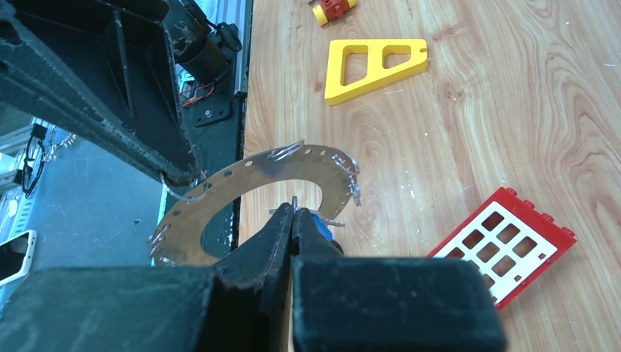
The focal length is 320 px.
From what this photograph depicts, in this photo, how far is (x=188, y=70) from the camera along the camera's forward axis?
1.581 ft

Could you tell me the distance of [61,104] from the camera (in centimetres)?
12.2

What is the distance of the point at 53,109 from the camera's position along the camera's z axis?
0.398 ft

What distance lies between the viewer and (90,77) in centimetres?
12.7

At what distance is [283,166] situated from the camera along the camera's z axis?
6.46 inches

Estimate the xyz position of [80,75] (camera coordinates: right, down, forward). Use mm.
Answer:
(-90, -39, 124)

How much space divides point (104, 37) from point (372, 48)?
12.90 inches

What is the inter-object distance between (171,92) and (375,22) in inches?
14.46

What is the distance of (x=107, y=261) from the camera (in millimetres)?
463

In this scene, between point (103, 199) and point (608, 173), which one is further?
point (103, 199)

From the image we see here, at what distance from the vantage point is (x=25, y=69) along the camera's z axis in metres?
0.111

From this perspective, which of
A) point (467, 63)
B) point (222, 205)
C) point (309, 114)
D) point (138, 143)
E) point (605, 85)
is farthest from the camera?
point (309, 114)

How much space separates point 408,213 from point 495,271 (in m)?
0.095

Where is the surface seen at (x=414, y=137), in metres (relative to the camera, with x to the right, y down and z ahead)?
(0.119, -0.041, 0.348)

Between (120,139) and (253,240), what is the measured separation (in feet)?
0.243

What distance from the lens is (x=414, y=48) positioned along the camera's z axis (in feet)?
1.224

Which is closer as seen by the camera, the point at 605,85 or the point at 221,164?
the point at 605,85
